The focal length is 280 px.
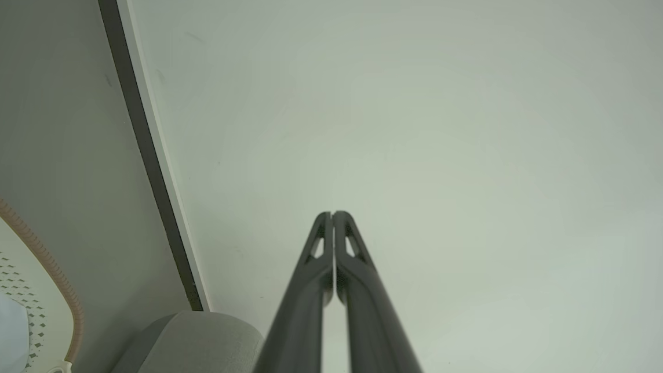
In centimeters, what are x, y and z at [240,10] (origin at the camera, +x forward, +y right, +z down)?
(55.5, -17.7, -34.6)

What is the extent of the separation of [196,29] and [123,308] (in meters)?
0.653

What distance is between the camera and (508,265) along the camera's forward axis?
82.0 centimetres

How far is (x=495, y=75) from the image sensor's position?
598 mm

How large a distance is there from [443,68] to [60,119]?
0.741 meters

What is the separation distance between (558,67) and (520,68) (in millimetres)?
79

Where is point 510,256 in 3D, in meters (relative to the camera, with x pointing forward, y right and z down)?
(0.802, 0.519, 0.201)

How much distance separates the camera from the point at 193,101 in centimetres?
63.7

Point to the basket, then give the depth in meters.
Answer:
[18, 265], 0.318 meters

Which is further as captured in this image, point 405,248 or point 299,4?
point 405,248

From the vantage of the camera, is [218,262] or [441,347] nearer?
[218,262]

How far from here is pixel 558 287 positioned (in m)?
0.841

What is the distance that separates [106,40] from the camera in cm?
57.6

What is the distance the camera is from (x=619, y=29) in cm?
54.5

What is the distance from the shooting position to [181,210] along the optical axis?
76.0cm

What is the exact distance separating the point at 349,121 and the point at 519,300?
0.794 m

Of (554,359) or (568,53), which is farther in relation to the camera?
(554,359)

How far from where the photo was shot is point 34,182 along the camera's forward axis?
43.8 cm
